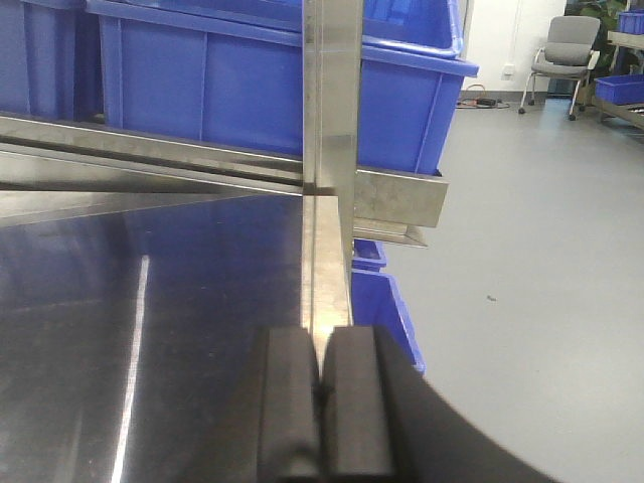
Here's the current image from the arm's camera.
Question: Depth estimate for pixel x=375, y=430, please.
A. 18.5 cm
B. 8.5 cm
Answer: B.

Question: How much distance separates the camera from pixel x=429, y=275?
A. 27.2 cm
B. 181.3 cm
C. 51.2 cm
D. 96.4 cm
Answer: B.

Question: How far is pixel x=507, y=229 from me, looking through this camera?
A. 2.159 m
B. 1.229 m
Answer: A.

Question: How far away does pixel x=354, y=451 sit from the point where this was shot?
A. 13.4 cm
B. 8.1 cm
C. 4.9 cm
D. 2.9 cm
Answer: B.

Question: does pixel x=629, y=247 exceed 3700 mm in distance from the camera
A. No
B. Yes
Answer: A.

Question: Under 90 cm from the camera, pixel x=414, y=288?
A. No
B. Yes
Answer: A.

